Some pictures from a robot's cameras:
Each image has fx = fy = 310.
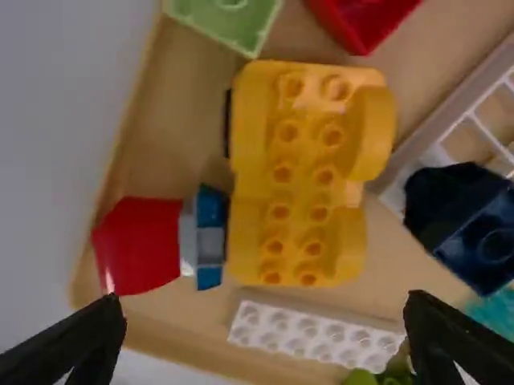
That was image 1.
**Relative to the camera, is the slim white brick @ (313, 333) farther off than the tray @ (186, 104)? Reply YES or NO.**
YES

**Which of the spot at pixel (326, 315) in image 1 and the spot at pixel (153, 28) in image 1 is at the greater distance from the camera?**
spot at pixel (326, 315) in image 1

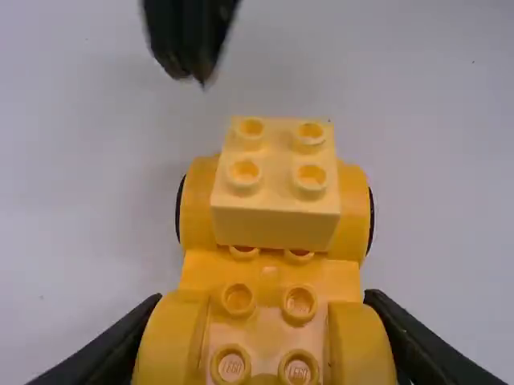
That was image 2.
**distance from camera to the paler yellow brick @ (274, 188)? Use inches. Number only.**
3.1

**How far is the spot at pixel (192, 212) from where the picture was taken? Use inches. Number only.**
3.5

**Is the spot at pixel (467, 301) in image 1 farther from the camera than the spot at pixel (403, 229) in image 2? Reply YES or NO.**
YES

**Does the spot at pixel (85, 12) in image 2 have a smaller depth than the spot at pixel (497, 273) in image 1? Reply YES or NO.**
NO

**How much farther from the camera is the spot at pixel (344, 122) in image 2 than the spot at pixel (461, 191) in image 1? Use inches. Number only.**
1.6

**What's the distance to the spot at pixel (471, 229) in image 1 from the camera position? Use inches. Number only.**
4.3

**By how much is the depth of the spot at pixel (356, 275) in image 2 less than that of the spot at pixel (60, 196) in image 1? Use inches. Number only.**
2.5

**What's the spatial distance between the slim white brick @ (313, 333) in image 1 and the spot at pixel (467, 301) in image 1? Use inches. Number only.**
3.6

